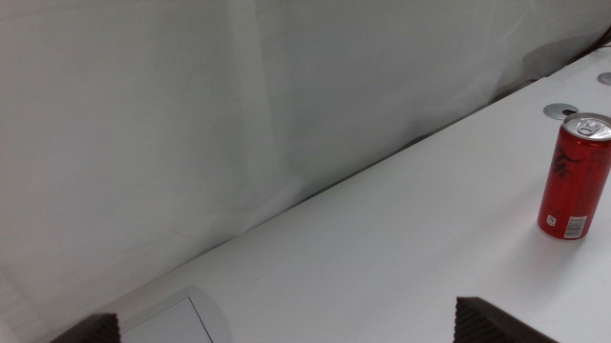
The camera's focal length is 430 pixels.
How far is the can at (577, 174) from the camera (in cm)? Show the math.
Real size ≈ 13.8 cm
Opposite edges: (561, 238), (594, 113)
Apparent size = √((594 - 561)² + (238 - 113)²) = 129 px
Distance = focal length × real size / apparent size = 430 × 13.8 / 129 = 46.0 cm
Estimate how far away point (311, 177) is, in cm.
58.8
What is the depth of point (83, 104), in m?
0.37
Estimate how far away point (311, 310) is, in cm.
47.6
